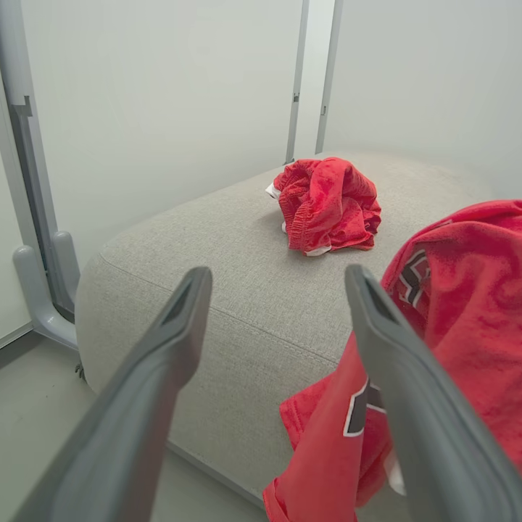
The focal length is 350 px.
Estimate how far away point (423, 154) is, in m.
1.289
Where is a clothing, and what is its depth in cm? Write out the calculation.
Pixel: (326, 194)
Edge pixels: (318, 159), (329, 249)
Apparent size = sqrt((329 - 318)**2 + (249 - 159)**2) = 91 px
Actual size ~ 11.0 cm
Distance from the camera = focal length * actual size / apparent size = 350 * 11.0 / 91 = 42.3 cm
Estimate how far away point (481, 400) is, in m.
0.167
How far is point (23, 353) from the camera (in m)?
0.734
